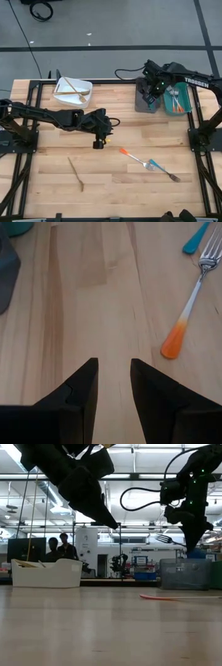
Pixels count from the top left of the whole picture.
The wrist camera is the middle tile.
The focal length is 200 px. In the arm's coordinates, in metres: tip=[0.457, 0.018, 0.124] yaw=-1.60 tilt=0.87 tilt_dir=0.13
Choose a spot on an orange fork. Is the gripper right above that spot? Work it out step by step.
Orange fork: pixel (188, 307)
Spot straight below the gripper: (130, 407)
Gap right in the image ≈ 0.083 m
Gap up in the image ≈ 0.116 m
Image right, in the arm's axes = (cos(yaw), sin(yaw)) = (cos(-1.60), sin(-1.60)) = (-0.029, -1.000)
Image up, in the arm's axes = (-sin(yaw), cos(yaw)) = (1.000, -0.029)
Move = gap right * image right + gap up * image up = 0.083 * (-0.029, -1.000) + 0.116 * (1.000, -0.029) = (0.114, -0.086) m
Target = tip + move = (0.457, 0.018) + (0.114, -0.086) = (0.571, -0.068) m
Distance to move = sqrt(0.114^2 + (-0.086)^2) = 0.143 m
Lined up (within 0.02 m)? 0.143 >= 0.02, so no
